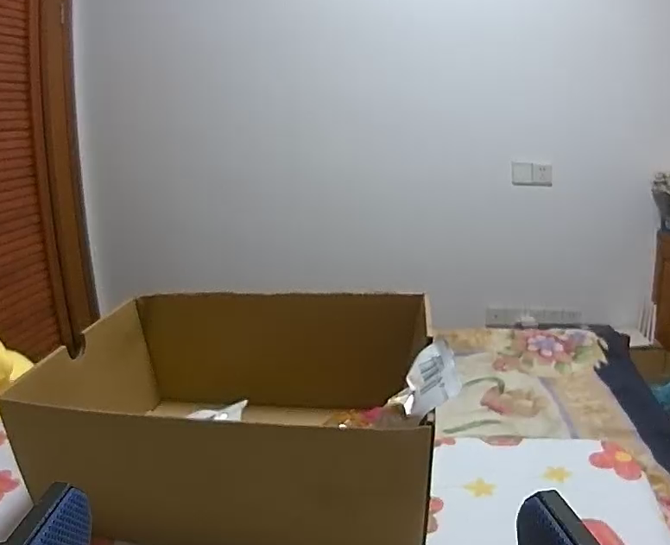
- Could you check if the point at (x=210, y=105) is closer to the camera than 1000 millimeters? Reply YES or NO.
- NO
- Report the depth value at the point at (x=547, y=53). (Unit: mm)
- about 1902 millimeters
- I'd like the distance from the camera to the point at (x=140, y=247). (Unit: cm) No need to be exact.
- about 232 centimeters
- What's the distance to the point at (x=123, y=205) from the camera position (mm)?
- about 2277 millimeters
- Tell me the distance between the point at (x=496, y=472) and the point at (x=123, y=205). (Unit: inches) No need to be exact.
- about 87 inches
